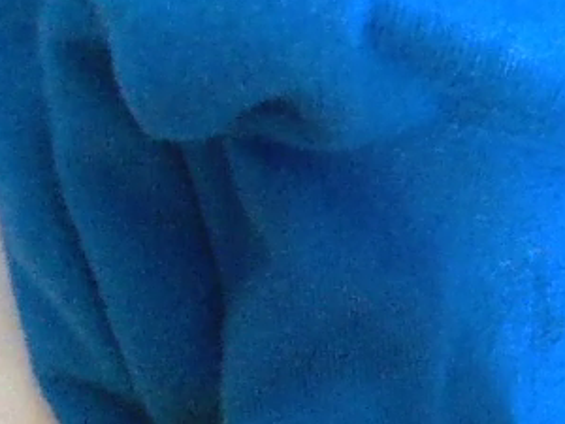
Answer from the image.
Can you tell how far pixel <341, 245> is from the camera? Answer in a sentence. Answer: Its depth is about 9 centimeters.
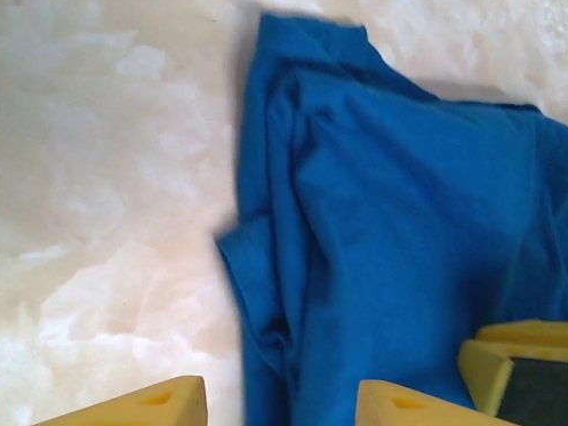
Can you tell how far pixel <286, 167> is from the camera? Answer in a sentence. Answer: Its depth is about 20 centimeters.
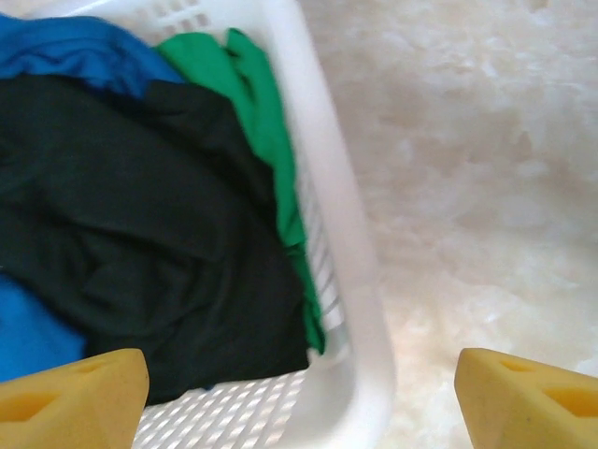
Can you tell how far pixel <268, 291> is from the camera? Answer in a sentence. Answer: Its depth is about 20 centimeters.
